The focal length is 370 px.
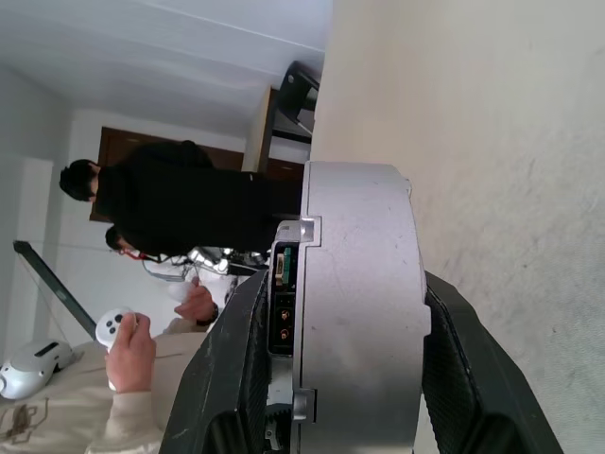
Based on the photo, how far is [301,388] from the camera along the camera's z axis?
7.3 centimetres

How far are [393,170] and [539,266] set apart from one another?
0.491 ft

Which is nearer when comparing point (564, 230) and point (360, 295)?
point (360, 295)

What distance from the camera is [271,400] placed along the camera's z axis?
0.110m

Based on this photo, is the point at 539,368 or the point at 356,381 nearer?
the point at 356,381

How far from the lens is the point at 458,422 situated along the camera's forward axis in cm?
6.7

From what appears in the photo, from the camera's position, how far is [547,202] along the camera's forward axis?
0.199m

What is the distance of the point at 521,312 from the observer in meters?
0.204

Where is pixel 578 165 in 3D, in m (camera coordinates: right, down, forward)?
(0.140, -0.030, 0.186)

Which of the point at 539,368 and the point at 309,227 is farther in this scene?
the point at 539,368

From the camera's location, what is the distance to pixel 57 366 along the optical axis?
83.0 centimetres

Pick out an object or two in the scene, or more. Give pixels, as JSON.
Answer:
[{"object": "white controller", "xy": [107, 330]}]

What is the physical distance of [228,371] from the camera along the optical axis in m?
0.065

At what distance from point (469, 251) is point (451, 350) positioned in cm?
20.0

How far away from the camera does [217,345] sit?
7.1 centimetres

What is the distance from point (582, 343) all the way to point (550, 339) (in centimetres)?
1.6

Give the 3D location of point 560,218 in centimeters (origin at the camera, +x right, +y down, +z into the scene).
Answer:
(13.4, -0.4, 19.1)

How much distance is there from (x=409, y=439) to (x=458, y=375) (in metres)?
0.018
